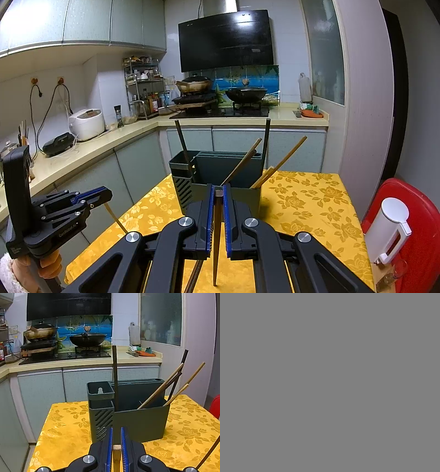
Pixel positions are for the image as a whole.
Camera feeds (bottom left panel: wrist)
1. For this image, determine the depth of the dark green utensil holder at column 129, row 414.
roughly 33.4 centimetres
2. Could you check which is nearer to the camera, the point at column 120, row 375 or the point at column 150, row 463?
the point at column 150, row 463
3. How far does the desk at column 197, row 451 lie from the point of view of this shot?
roughly 31.9 centimetres
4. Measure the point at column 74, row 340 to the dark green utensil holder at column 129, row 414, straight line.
roughly 96.4 centimetres
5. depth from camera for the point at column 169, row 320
roughly 94.5 centimetres
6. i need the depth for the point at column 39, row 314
roughly 118.5 centimetres
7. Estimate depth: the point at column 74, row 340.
roughly 113.2 centimetres
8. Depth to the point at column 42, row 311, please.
roughly 118.3 centimetres
